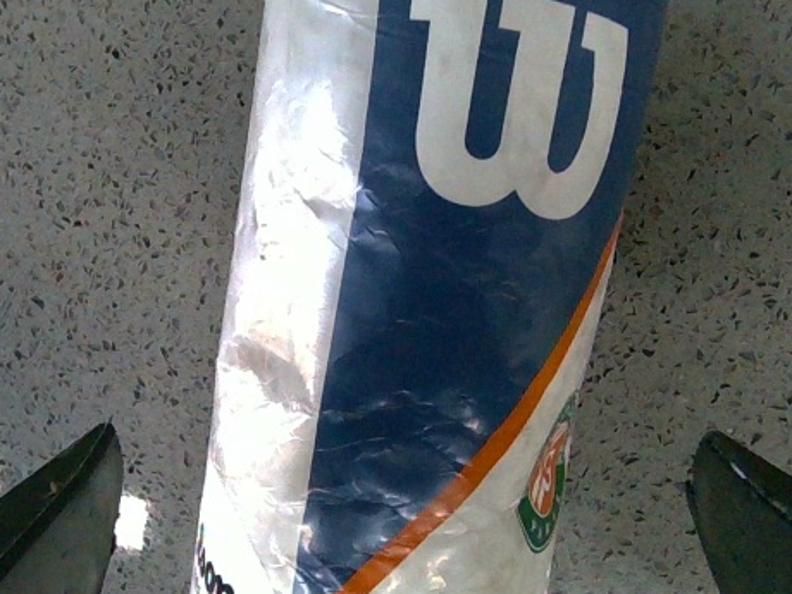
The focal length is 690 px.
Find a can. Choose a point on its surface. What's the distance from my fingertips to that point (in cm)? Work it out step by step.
Where the fingertips would meet: pixel (392, 448), depth ≈ 10.0 cm
Can: pixel (441, 305), depth ≈ 9.8 cm
Forward = object depth − fingertip depth = 9.8 − 10.0 = -0.2 cm
Right of the fingertips ≈ 0.7 cm
Down from the fingertips ≈ -2.1 cm
Total distance = √(forward² + right² + down²) = √((-0.2)² + 0.7² + (-2.1)²) = 2.2 cm
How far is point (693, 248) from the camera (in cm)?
15.5
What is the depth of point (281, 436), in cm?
10.7
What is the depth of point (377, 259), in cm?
9.9
